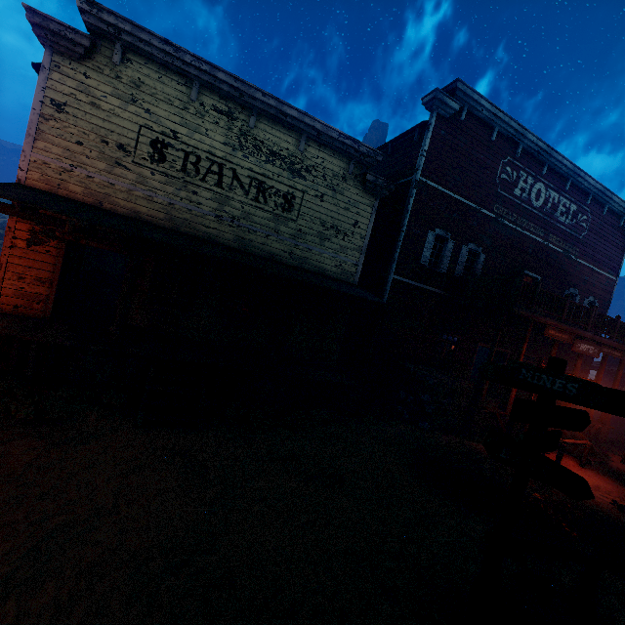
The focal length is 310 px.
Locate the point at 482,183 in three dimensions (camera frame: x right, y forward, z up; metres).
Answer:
(7.44, 13.65, 5.65)

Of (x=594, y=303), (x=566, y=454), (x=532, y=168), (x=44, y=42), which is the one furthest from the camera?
(x=594, y=303)

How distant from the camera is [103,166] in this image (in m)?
8.33

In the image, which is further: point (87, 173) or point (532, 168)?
point (532, 168)

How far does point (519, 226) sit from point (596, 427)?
1023cm

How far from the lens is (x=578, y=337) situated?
46.2 ft

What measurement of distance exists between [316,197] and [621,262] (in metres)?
20.0

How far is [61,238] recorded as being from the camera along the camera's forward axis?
820cm

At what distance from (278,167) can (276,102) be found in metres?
1.81

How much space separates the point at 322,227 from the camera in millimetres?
10977

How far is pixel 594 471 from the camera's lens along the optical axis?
10938 mm

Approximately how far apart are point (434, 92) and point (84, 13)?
11.1 metres

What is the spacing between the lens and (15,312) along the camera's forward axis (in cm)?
805

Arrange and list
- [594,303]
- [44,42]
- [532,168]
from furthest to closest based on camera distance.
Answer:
1. [594,303]
2. [532,168]
3. [44,42]

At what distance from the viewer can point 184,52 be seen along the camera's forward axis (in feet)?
27.6

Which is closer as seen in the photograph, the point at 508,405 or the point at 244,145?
the point at 244,145

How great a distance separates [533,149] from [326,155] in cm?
1059

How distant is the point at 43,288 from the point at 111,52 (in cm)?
638

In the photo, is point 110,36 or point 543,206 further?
point 543,206

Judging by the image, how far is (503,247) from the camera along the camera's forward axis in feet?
48.2

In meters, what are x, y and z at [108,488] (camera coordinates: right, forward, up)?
(-2.89, 4.44, -2.50)

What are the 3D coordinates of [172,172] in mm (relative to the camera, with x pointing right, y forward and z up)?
(-4025, 8977, 4025)

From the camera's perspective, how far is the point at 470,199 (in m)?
13.5
